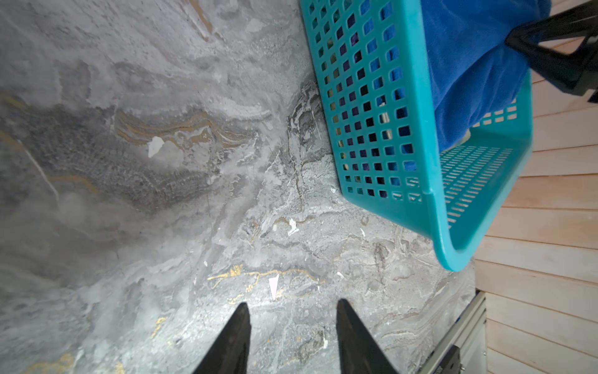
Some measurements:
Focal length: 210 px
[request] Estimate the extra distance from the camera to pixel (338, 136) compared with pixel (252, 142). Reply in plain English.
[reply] It's 31 mm farther away.
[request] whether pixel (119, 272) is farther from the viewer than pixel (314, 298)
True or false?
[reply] False.
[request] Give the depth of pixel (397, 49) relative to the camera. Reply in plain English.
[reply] Around 126 mm.
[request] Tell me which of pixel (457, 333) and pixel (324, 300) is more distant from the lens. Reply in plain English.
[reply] Looks like pixel (457, 333).
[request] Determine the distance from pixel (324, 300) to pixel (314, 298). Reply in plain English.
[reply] Around 15 mm.
